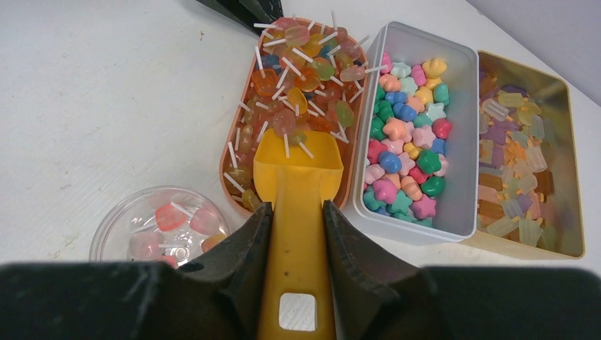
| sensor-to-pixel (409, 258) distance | 28.1 cm |
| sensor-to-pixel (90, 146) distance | 25.2 cm |
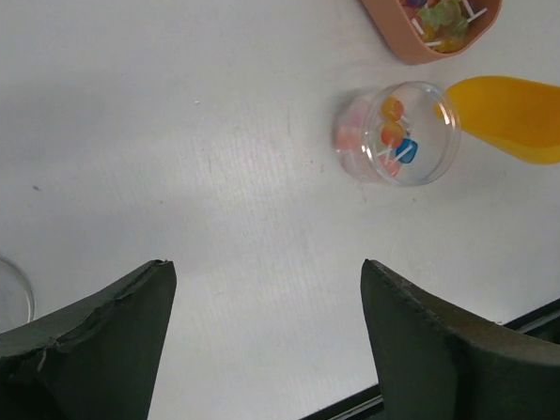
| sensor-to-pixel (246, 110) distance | 33.8 cm |
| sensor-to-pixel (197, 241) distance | 33.7 cm |
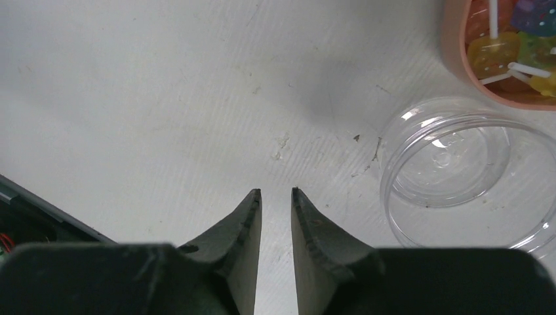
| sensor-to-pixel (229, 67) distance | 20.2 cm |
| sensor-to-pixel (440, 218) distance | 20.5 cm |
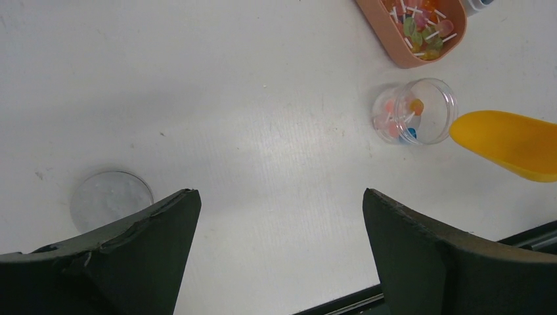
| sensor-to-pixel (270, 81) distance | 36.0 cm |
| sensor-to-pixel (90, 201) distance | 31.8 cm |
